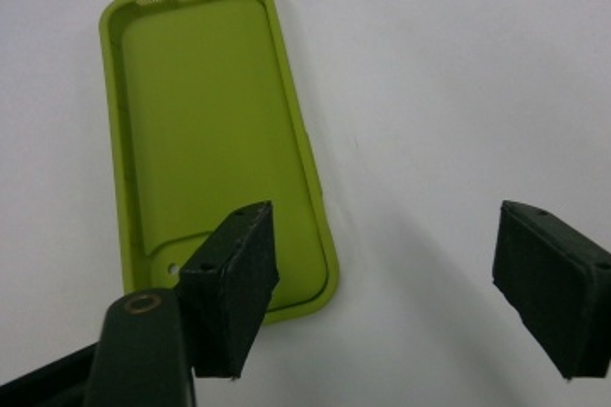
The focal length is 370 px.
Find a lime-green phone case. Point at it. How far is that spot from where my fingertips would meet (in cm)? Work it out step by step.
Where the fingertips would meet: pixel (383, 224), depth ≈ 11.2 cm
Lime-green phone case: pixel (213, 153), depth ≈ 15.5 cm
Forward = object depth − fingertip depth = 15.5 − 11.2 = 4.3 cm
Right of the fingertips ≈ -6.8 cm
Down from the fingertips ≈ -2.7 cm
Straight-line distance = √(forward² + right² + down²) = √(4.3² + (-6.8)² + (-2.7)²) = 8.5 cm
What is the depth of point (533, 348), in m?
0.140
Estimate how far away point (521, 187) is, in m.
0.157
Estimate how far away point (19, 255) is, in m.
0.145
